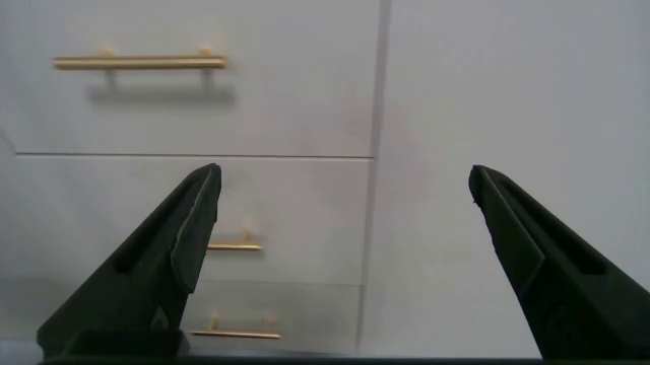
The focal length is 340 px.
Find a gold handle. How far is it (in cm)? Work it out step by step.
Location: (204, 61)
Endpoints: (53, 61), (225, 58)
Apparent span = √((225 - 53)² + (61 - 58)²) = 172 px
Actual span ≈ 13.9 cm
Distance from the camera = focal length × actual span / apparent span = 340 × 13.9 / 172 = 27.5 cm
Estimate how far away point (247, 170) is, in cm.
36.1
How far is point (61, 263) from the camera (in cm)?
50.3
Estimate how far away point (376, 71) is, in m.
0.286
